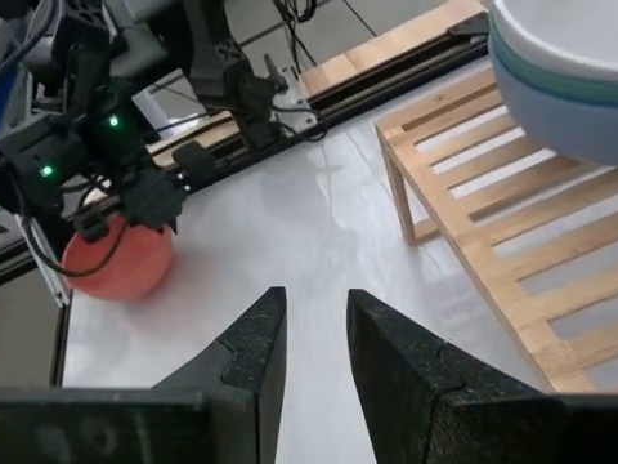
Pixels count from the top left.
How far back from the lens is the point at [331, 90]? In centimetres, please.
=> 70.7 cm
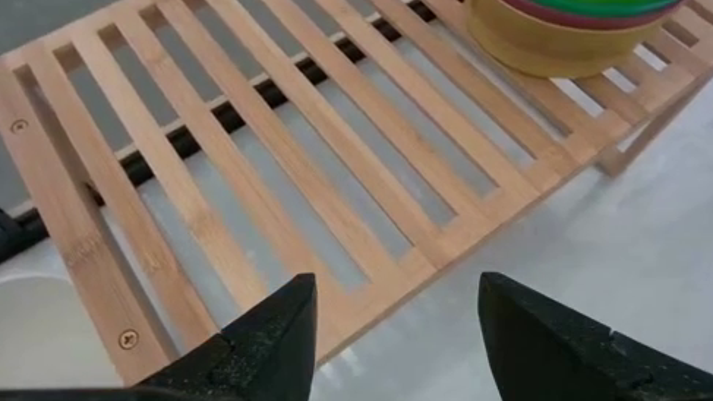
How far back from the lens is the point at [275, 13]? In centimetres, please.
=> 28.9 cm
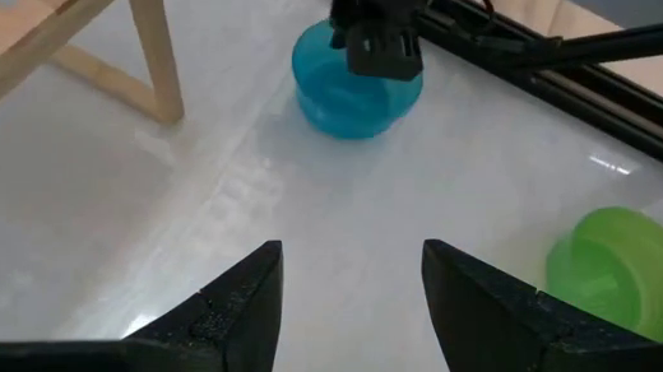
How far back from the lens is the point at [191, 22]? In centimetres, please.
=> 44.7 cm
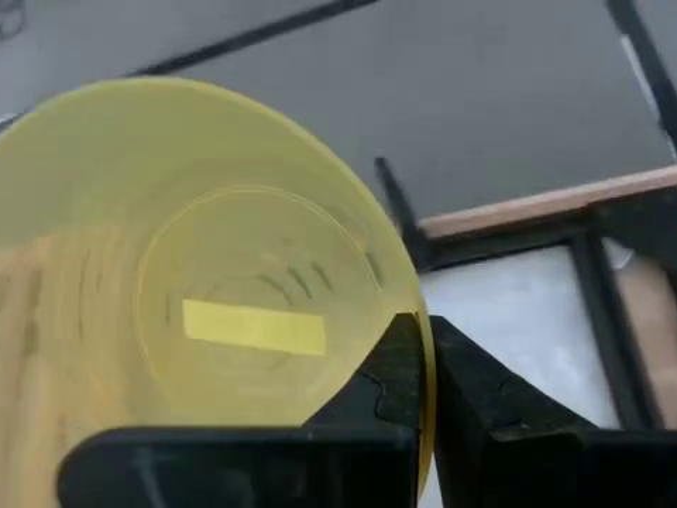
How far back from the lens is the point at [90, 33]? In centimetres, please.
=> 196.4 cm
